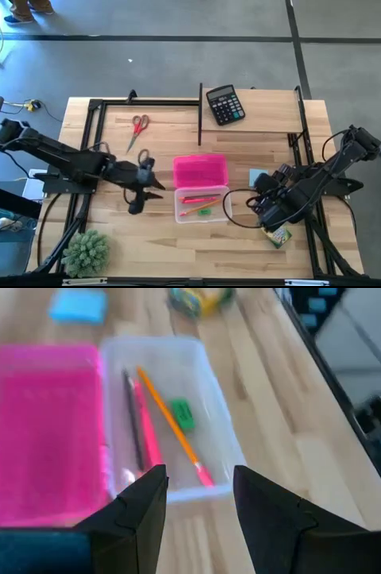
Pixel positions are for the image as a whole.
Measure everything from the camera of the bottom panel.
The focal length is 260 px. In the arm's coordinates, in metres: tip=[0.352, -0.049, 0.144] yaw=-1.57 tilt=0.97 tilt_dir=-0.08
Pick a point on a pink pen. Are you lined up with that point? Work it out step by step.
Pink pen: pixel (148, 435)
Going straight down, the gripper lands at: (173, 553)
Offset right in the image ≈ -0.032 m
Offset up in the image ≈ 0.116 m
Image right, in the arm's axes = (cos(yaw), sin(yaw)) = (cos(-1.57), sin(-1.57)) = (0.001, -1.000)
Image up, in the arm's axes = (-sin(yaw), cos(yaw)) = (1.000, 0.001)
Move = offset right × image right + offset up × image up = -0.032 × (0.001, -1.000) + 0.116 × (1.000, 0.001) = (0.116, 0.032) m
Target = tip + move = (0.352, -0.049) + (0.116, 0.032) = (0.468, -0.017) m
Length of the move = √(0.116² + 0.032²) = 0.120 m
Lined up (within 0.02 m)? 0.120 ≥ 0.02, so no
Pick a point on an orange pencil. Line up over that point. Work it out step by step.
Orange pencil: pixel (167, 418)
Going straight down, the gripper lands at: (173, 553)
Offset right in the image ≈ -0.012 m
Offset up in the image ≈ 0.142 m
Image right, in the arm's axes = (cos(yaw), sin(yaw)) = (cos(-1.57), sin(-1.57)) = (0.001, -1.000)
Image up, in the arm's axes = (-sin(yaw), cos(yaw)) = (1.000, 0.001)
Move = offset right × image right + offset up × image up = -0.012 × (0.001, -1.000) + 0.142 × (1.000, 0.001) = (0.142, 0.012) m
Target = tip + move = (0.352, -0.049) + (0.142, 0.012) = (0.494, -0.037) m
Length of the move = √(0.142² + 0.012²) = 0.143 m
Lined up before the move (within 0.02 m)? 0.143 ≥ 0.02, so no
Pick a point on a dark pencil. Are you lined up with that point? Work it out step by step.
Dark pencil: pixel (133, 418)
Going straight down, the gripper lands at: (173, 553)
Offset right in the image ≈ -0.051 m
Offset up in the image ≈ 0.142 m
Image right, in the arm's axes = (cos(yaw), sin(yaw)) = (cos(-1.57), sin(-1.57)) = (0.001, -1.000)
Image up, in the arm's axes = (-sin(yaw), cos(yaw)) = (1.000, 0.001)
Move = offset right × image right + offset up × image up = -0.051 × (0.001, -1.000) + 0.142 × (1.000, 0.001) = (0.142, 0.051) m
Target = tip + move = (0.352, -0.049) + (0.142, 0.051) = (0.494, 0.002) m
Length of the move = √(0.142² + 0.051²) = 0.151 m
Lined up (within 0.02 m)? 0.151 ≥ 0.02, so no
